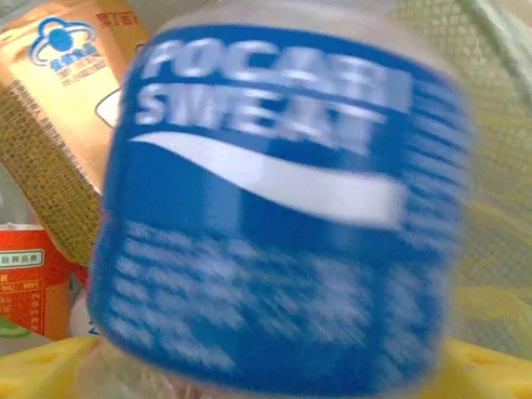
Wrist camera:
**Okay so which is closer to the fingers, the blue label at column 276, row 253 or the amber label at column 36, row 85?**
The blue label is nearest.

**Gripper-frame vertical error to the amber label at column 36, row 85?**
Move 4.8 cm up.

